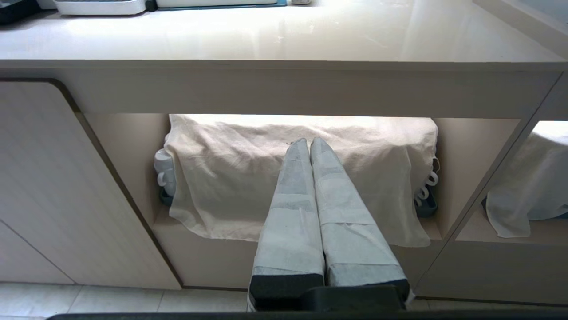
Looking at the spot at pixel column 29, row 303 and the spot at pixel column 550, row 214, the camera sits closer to the spot at pixel column 550, row 214.
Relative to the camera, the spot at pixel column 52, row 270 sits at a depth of 101.0 cm.
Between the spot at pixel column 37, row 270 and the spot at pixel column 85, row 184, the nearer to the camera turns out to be the spot at pixel column 85, row 184.
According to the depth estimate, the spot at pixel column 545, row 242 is 76.6 cm from the camera.
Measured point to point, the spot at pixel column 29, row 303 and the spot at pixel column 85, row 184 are 80.4 cm apart.
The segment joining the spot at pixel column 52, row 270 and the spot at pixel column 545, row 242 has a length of 154.9 cm.
